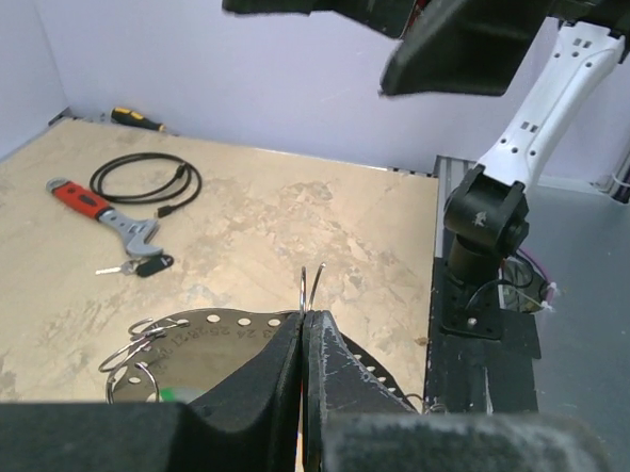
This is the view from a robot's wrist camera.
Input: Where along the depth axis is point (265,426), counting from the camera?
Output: 2.4 inches.
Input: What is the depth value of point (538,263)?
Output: 23.9 inches.
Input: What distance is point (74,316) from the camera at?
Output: 20.6 inches.
